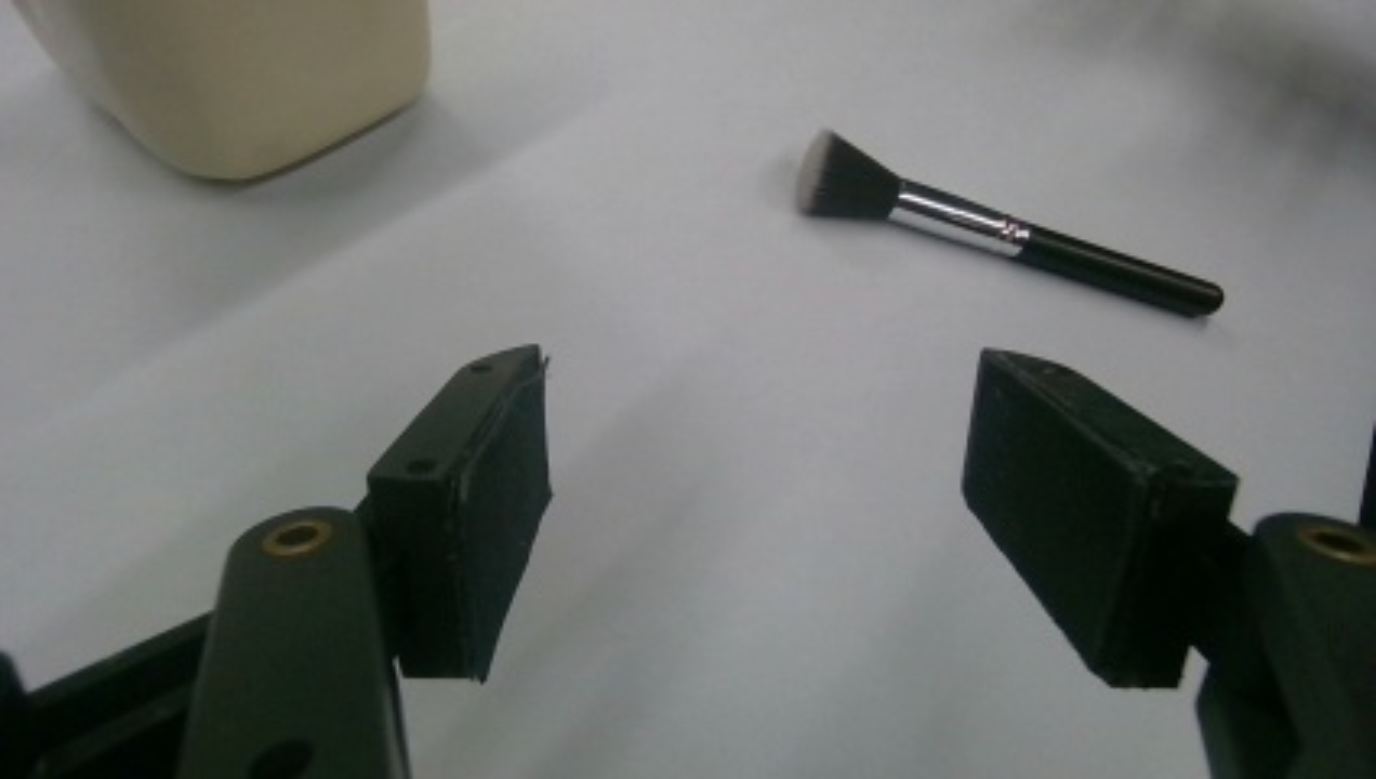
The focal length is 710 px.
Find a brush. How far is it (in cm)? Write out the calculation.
Location: (851, 186)
Edge pixels: (802, 166), (1158, 307)
Size in pixels = sqrt((1158 - 802)^2 + (307 - 166)^2) = 383 px
Actual size: about 13.2 cm
Depth = focal length * actual size / size in pixels = 710 * 13.2 / 383 = 24.5 cm
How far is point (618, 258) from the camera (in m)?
0.21
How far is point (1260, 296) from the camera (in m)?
0.26
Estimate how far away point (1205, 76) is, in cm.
33.2
